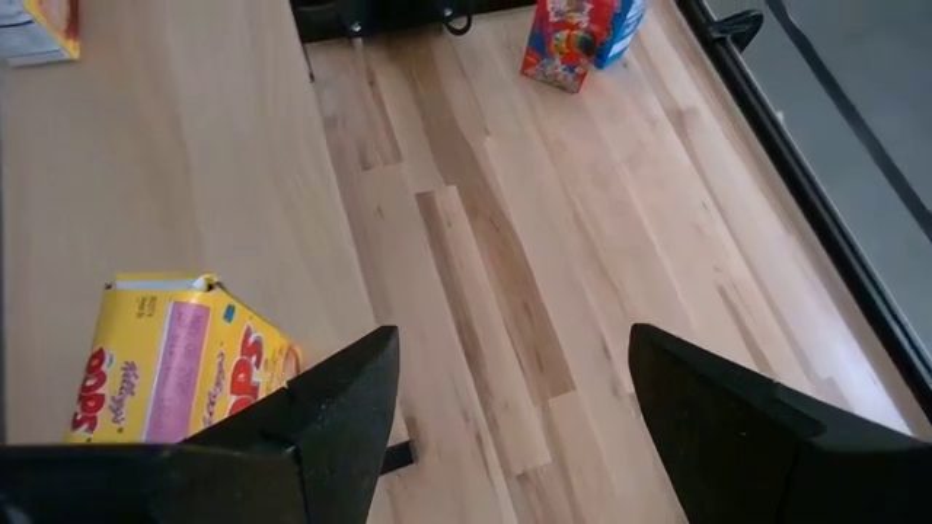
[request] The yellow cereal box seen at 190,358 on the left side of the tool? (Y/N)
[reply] Y
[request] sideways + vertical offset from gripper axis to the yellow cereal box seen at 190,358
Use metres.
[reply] 0.104 m left, 0.027 m down
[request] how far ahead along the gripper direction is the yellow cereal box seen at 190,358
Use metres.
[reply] approx. 0.036 m
